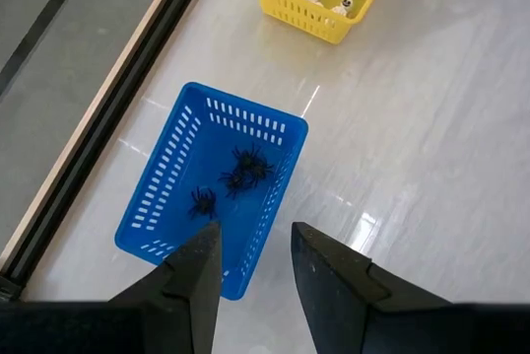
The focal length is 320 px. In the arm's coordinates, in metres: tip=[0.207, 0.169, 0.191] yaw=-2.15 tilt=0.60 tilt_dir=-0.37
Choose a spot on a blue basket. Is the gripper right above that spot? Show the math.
Blue basket: pixel (218, 122)
Where the gripper would land: (271, 249)
Error right in the picture ≈ -0.047 m
Error up in the picture ≈ 0.122 m
Picture right, in the arm's axes = (cos(yaw), sin(yaw)) = (cos(-2.15), sin(-2.15)) = (-0.547, -0.837)
Picture up, in the arm's axes = (-sin(yaw), cos(yaw)) = (0.837, -0.547)
Move = error right × picture right + error up × picture up = -0.047 × (-0.547, -0.837) + 0.122 × (0.837, -0.547) = (0.128, -0.027) m
New position = tip + move = (0.207, 0.169) + (0.128, -0.027) = (0.335, 0.142) m
Length of the move = √(0.128² + (-0.027)²) = 0.131 m
Lined up (within 0.02 m)? 0.131 ≥ 0.02, so no
